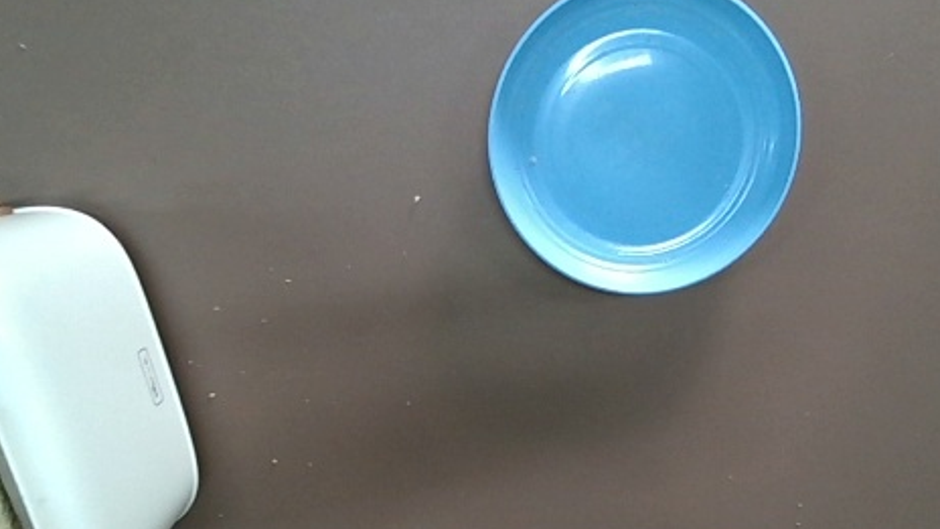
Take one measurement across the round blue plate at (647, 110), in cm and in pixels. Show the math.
True size: about 19.5 cm
Edge pixels: (489, 132), (799, 132)
Size in pixels = 799 - 489 = 310 px
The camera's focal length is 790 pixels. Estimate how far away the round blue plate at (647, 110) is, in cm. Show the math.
Distance = focal length * true size / size in pixels = 790 * 19.5 / 310 = 49.7 cm
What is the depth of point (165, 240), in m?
0.52
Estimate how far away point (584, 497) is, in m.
0.58
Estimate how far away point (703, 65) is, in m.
0.50
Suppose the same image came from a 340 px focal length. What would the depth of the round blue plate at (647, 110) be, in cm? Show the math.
Distance = focal length * true size / size in pixels = 340 * 19.5 / 310 = 21.4 cm
